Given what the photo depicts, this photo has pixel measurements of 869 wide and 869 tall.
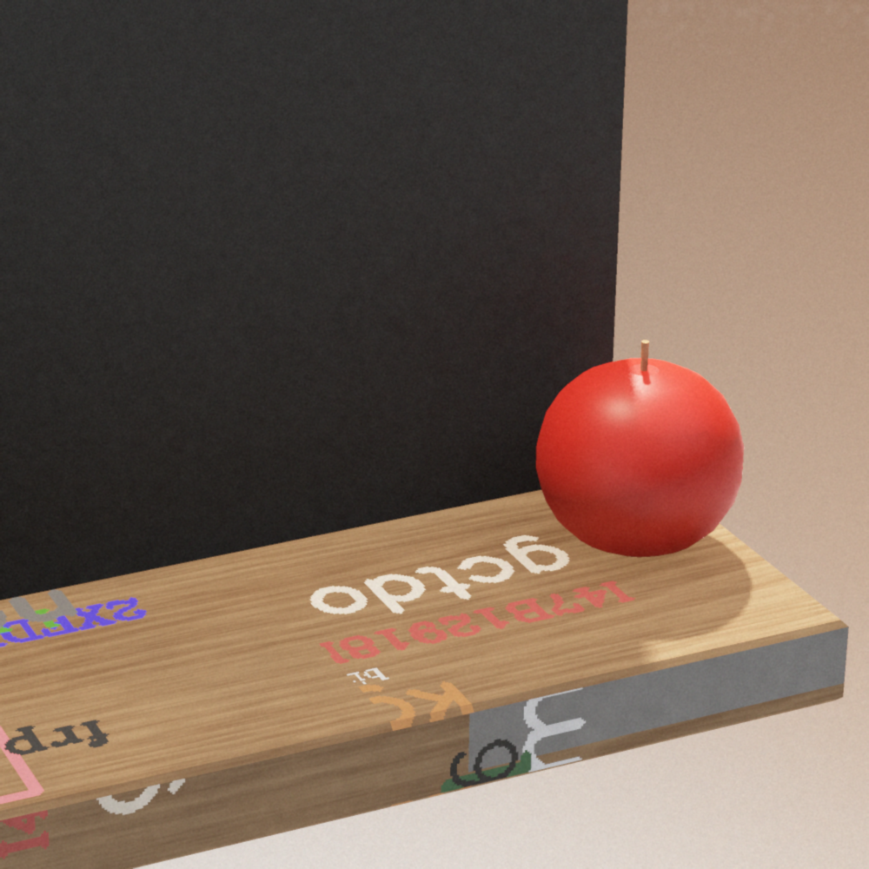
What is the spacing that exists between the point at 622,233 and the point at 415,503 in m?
2.005

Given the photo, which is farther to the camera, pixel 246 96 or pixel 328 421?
pixel 328 421

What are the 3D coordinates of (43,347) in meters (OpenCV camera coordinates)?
(-0.123, -0.028, 0.934)

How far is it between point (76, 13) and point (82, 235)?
0.234ft

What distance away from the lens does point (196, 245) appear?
3.101 feet

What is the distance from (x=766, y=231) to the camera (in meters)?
3.014

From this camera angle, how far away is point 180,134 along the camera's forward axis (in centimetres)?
92.7

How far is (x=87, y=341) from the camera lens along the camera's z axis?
94.1 centimetres

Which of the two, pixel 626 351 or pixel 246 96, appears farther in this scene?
pixel 626 351

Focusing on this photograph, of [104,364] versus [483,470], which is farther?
[483,470]

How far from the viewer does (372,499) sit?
1.013m

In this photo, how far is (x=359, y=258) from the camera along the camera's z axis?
3.196ft

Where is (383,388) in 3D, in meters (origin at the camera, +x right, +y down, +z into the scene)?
(-0.017, -0.016, 0.998)

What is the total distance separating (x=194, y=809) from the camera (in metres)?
0.873

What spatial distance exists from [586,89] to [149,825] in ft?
0.957

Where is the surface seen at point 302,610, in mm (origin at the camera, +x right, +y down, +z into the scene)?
(-43, 57, 959)

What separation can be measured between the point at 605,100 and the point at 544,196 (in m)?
0.038

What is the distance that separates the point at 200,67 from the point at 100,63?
33 mm

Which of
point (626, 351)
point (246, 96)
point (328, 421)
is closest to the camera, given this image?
point (246, 96)

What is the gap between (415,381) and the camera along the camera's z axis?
3.289ft

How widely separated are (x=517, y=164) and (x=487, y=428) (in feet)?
0.313

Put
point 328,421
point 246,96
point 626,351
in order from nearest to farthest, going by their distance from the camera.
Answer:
point 246,96, point 328,421, point 626,351

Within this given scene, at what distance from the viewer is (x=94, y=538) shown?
3.181 feet
